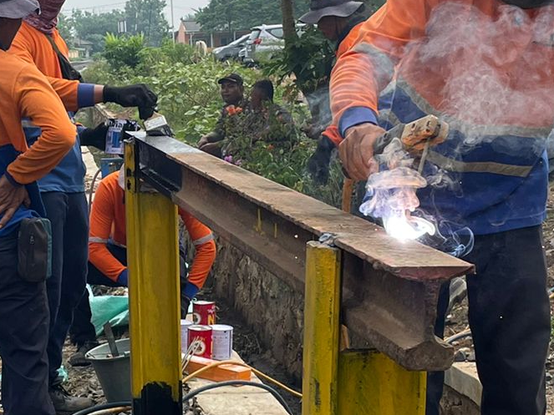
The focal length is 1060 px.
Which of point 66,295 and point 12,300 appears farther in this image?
point 66,295

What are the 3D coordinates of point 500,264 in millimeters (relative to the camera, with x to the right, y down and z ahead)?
(589, 152, 2950)

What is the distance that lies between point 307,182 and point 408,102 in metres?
5.39

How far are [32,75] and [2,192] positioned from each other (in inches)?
18.2

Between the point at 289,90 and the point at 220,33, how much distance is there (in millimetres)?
57946

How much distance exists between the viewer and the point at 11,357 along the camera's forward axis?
4.02m

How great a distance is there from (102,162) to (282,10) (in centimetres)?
325

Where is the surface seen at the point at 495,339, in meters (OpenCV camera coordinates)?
(0.58, 0.36, 2.98)

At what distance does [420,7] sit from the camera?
293 cm

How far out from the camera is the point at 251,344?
883cm

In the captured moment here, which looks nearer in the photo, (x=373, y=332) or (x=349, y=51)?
(x=373, y=332)

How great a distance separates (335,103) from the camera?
9.43 ft

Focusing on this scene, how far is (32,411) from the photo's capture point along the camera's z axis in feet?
13.1

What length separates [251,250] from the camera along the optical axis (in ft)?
9.51

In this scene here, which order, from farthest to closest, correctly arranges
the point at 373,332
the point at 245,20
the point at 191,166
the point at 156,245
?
the point at 245,20
the point at 156,245
the point at 191,166
the point at 373,332

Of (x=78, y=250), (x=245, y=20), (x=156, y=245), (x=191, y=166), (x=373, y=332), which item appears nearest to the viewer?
(x=373, y=332)

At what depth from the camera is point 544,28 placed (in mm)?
2909

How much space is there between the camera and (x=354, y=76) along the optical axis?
2878 mm

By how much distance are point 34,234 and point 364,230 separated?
190 centimetres

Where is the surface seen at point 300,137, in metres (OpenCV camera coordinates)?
(0.19, -0.60, 9.23)

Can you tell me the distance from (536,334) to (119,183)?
3887 millimetres

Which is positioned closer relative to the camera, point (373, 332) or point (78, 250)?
point (373, 332)

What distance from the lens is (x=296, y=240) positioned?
2.53m
